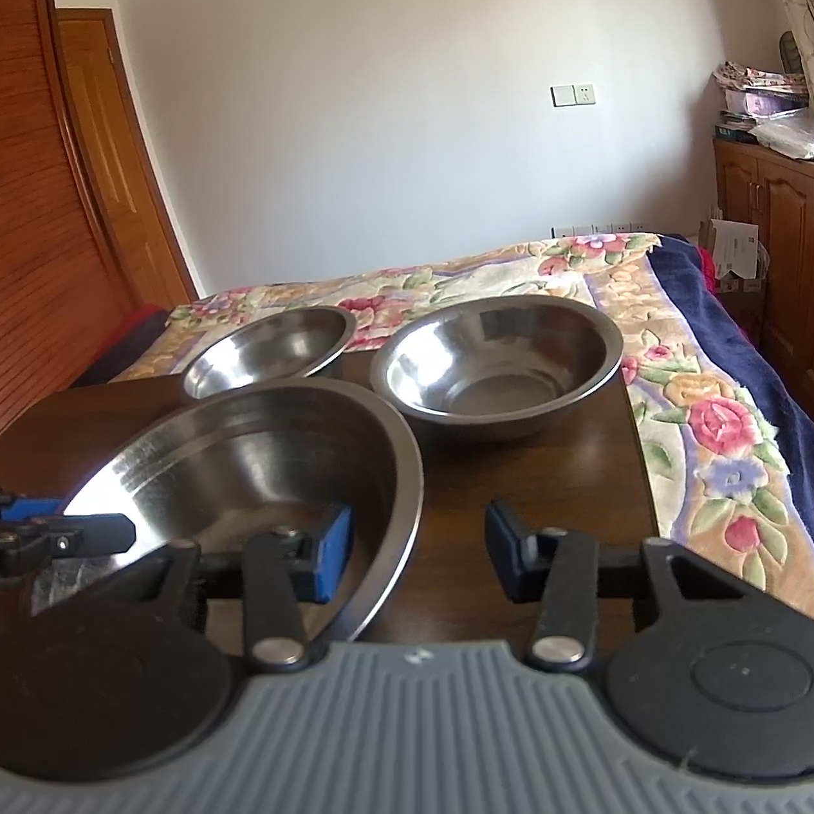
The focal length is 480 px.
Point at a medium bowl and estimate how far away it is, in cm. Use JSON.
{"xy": [496, 370], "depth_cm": 28.3}
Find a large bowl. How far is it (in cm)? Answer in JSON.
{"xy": [264, 466], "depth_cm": 19.8}
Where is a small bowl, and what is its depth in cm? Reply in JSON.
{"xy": [269, 351], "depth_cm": 34.0}
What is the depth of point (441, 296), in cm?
111.4
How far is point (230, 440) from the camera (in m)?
0.197
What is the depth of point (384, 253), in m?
2.032
